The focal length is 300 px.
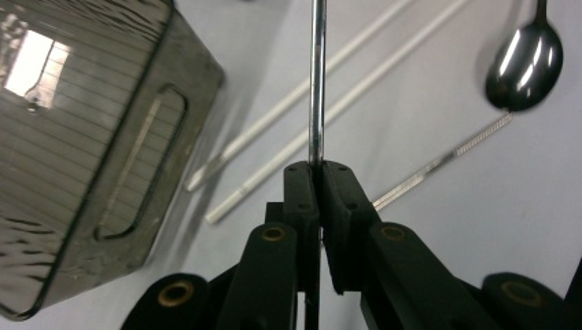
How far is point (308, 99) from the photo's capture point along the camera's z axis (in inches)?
7.75

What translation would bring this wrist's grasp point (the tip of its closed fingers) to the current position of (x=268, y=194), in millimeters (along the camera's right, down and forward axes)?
(-24, 12, 80)

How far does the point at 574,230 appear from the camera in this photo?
17.0 cm

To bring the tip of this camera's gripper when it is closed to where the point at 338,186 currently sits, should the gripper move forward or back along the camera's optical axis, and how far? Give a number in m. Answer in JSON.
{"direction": "back", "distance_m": 0.025}

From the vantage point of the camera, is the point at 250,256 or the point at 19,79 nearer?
the point at 250,256

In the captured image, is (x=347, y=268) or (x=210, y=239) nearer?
(x=347, y=268)

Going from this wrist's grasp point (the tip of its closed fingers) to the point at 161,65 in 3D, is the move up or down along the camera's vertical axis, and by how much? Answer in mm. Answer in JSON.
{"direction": "up", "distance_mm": 53}

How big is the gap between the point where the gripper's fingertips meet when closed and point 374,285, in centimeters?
4.9

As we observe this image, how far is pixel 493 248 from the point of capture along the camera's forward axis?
0.17m

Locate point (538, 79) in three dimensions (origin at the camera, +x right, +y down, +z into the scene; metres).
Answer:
(0.146, -0.051, 0.174)

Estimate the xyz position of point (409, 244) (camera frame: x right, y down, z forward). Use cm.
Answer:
(2.6, 1.7, 6.6)

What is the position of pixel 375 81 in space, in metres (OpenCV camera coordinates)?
(0.054, -0.054, 0.192)

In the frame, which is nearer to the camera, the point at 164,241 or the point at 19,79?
the point at 164,241

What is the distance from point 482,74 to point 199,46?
170mm

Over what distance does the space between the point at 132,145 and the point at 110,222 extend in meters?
0.04

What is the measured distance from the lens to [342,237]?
76 mm

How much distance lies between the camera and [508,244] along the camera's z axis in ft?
0.57

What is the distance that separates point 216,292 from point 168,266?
0.515ft

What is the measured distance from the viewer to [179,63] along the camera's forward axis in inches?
5.83

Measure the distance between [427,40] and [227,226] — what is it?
176 millimetres

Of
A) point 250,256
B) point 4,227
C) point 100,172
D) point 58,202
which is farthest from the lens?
point 58,202

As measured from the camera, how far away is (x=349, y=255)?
0.07 m

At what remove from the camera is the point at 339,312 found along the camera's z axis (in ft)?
0.59

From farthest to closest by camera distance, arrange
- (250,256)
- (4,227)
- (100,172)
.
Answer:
1. (4,227)
2. (100,172)
3. (250,256)

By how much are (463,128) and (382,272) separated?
0.15 meters

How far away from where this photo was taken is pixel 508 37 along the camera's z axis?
183 mm

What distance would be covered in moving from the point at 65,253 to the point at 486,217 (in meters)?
0.22
